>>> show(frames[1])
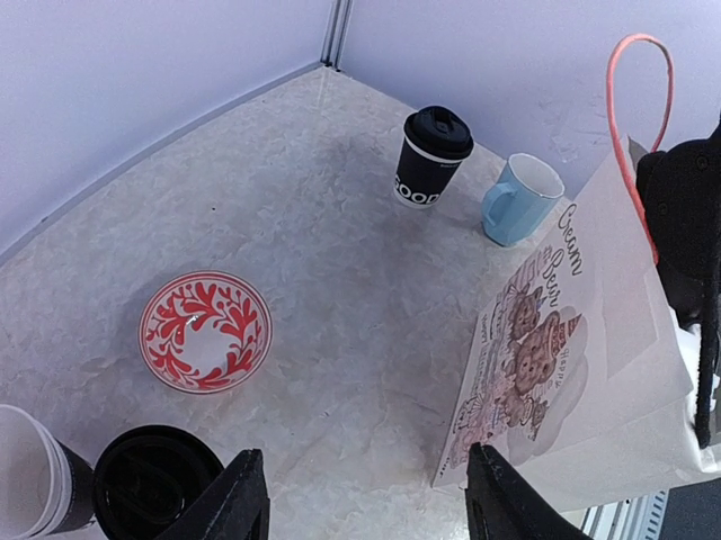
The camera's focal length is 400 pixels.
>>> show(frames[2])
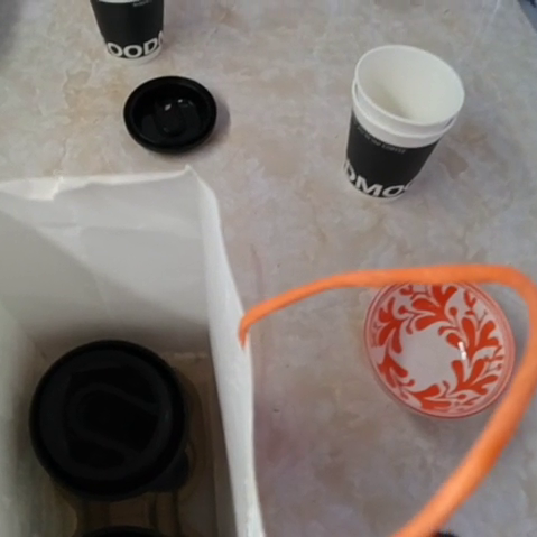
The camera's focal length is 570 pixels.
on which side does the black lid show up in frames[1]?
left
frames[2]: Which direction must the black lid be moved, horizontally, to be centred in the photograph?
right
